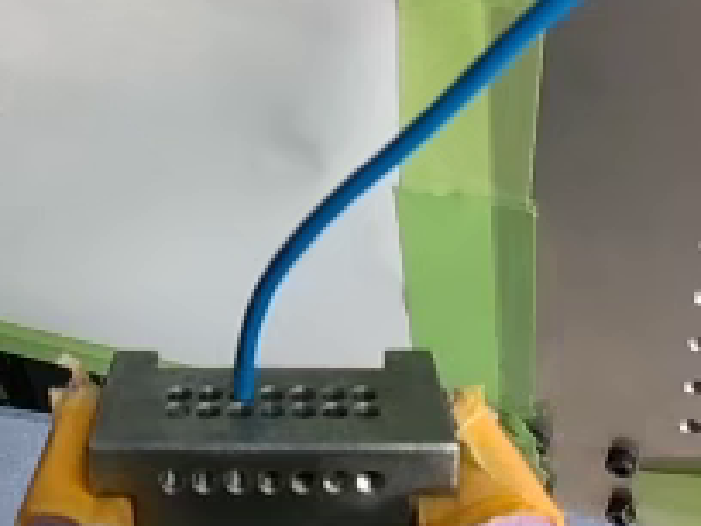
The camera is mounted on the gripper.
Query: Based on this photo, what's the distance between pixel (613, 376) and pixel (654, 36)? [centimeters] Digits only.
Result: 12.9
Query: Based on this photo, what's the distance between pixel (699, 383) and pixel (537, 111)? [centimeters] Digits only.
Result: 11.4
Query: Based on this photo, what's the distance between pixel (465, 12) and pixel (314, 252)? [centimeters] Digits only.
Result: 11.6
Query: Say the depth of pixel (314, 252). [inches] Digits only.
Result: 14.3
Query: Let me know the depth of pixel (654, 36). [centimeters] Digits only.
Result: 26.2
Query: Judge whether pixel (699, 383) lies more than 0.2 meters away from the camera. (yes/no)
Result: Yes.
